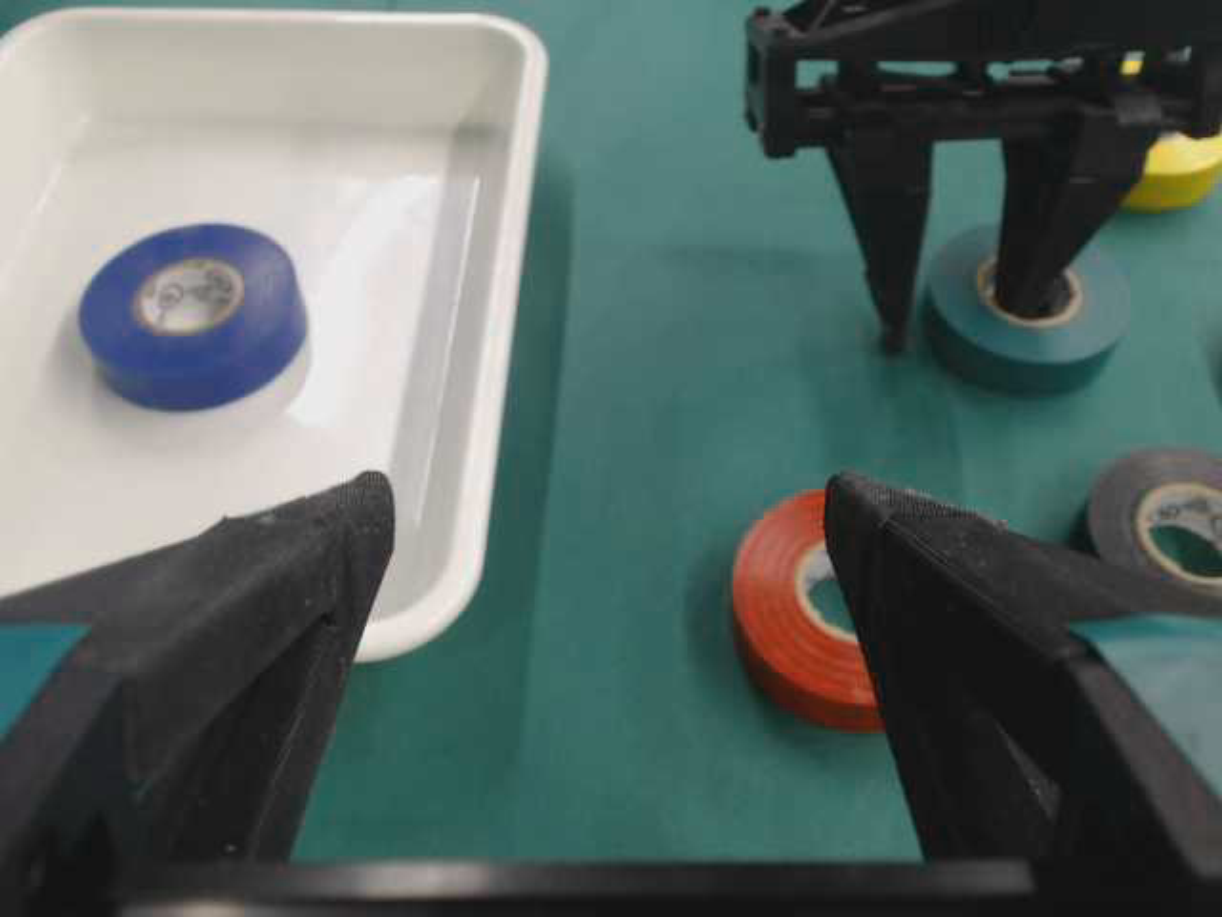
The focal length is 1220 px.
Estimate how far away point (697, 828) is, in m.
0.33
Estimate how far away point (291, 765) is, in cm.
13.1
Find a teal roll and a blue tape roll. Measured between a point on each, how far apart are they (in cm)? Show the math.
Teal roll: pixel (999, 352), depth ≈ 41.5 cm
Blue tape roll: pixel (193, 319), depth ≈ 43.4 cm
Difference in the image plane ≈ 28.2 cm
Depth difference = 43.4 − 41.5 = 1.9 cm
Total distance = √(difference in the image plane² + depth difference²) = √(28.2² + 1.9²) = 28.3 cm
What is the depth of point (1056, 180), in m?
0.37
